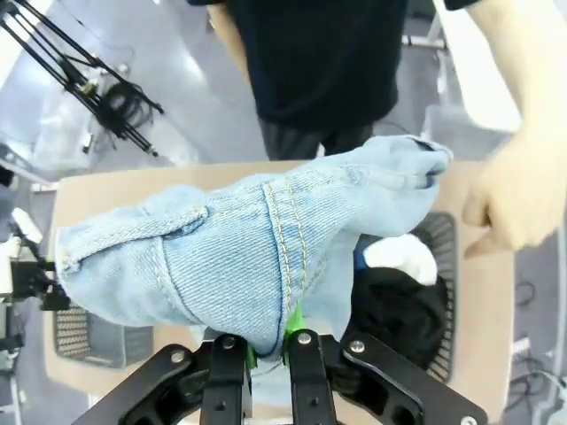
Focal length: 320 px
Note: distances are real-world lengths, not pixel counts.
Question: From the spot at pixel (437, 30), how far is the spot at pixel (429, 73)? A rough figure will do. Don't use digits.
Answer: Twenty-seven centimetres.

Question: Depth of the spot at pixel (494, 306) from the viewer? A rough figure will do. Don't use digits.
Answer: Fifty-six centimetres.

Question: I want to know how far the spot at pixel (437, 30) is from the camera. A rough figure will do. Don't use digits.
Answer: One hundred forty-eight centimetres.

